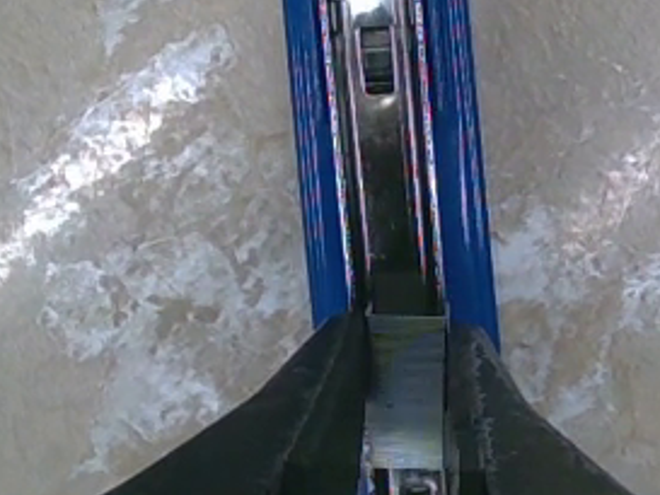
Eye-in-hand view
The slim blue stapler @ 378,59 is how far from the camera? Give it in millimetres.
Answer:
It's roughly 145 millimetres from the lens.
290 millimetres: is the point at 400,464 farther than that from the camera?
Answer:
no
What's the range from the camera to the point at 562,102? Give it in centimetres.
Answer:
17.1 centimetres or so.
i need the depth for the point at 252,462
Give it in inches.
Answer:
Approximately 3.6 inches.
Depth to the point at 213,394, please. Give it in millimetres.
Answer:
Its depth is about 194 millimetres.
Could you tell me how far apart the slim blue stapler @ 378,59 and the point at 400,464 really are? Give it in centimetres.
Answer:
Best guess: 6.5 centimetres.
